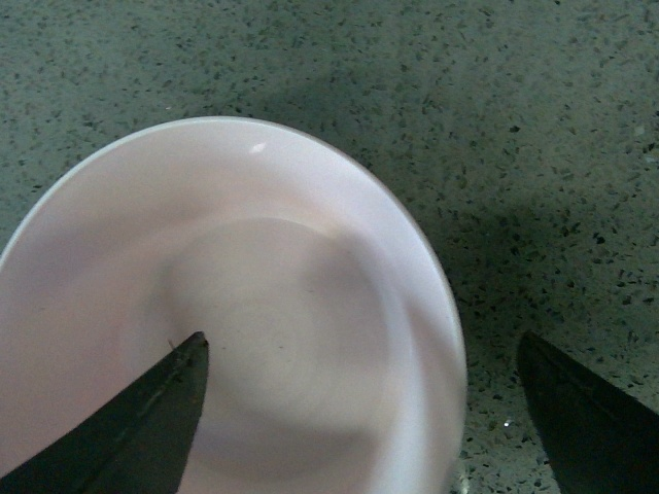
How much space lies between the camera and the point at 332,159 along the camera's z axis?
3.46 inches

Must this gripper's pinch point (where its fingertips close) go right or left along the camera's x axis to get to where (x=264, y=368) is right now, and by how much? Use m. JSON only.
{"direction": "left", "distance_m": 0.029}

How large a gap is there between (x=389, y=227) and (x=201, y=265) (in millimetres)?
76

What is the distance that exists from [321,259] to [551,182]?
0.077 metres

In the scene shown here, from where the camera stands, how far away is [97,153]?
0.099m

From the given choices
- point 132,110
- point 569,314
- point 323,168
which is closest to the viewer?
point 323,168

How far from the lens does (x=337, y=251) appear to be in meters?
0.134

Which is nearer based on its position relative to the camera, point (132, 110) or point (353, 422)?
point (353, 422)

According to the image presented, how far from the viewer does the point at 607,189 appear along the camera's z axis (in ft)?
0.412

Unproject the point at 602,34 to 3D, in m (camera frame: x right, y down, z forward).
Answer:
(0.091, -0.072, 0.135)

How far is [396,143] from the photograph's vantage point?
0.138m

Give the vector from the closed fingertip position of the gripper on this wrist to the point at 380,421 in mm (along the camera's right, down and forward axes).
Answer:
(7, 28, 21)

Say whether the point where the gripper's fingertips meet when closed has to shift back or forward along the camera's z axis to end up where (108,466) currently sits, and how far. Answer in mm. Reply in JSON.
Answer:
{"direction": "back", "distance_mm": 39}

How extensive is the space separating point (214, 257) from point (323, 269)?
0.038 m

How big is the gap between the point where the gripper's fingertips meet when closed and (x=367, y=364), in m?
0.029

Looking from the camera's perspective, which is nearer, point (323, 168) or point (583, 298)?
point (323, 168)

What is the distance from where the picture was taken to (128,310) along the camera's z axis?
5.37 inches

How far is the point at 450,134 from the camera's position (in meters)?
0.136

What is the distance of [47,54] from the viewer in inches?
6.66

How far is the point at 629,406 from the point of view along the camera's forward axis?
0.240 ft

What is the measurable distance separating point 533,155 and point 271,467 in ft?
0.420

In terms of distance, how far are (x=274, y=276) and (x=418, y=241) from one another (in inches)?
2.60

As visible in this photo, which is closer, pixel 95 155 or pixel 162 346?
pixel 95 155

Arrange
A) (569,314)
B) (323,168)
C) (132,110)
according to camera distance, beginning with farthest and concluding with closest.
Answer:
(132,110)
(569,314)
(323,168)

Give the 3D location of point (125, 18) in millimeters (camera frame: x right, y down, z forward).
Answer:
(-84, -96, 166)

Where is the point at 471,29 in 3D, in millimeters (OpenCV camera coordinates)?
(49, -78, 142)

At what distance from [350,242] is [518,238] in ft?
0.171
